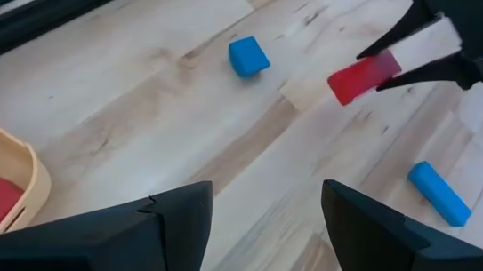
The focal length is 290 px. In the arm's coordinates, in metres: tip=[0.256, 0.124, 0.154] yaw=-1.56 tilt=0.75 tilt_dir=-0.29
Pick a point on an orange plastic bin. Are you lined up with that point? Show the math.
Orange plastic bin: at (15, 173)
Where the gripper would land if lowered vertically: (204, 228)
Offset right in the image ≈ -0.157 m
Offset up in the image ≈ 0.039 m
Image right, in the arm's axes = (cos(yaw), sin(yaw)) = (cos(-1.56), sin(-1.56)) = (0.011, -1.000)
Image up, in the arm's axes = (-sin(yaw), cos(yaw)) = (1.000, 0.011)
Move = offset right × image right + offset up × image up = -0.157 × (0.011, -1.000) + 0.039 × (1.000, 0.011) = (0.037, 0.157) m
Target = tip + move = (0.256, 0.124) + (0.037, 0.157) = (0.293, 0.281) m
Length of the move = √(0.037² + 0.157²) = 0.161 m
Lined up (within 0.02 m)? 0.161 ≥ 0.02, so no
